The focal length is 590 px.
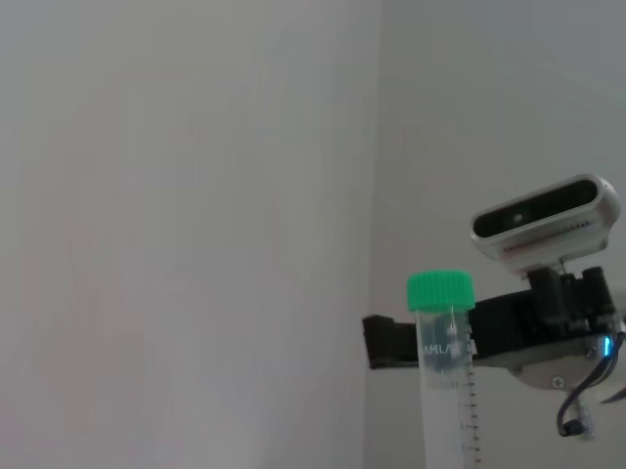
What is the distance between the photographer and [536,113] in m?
0.89

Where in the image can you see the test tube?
[446,375]

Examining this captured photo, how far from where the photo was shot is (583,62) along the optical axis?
86.0cm
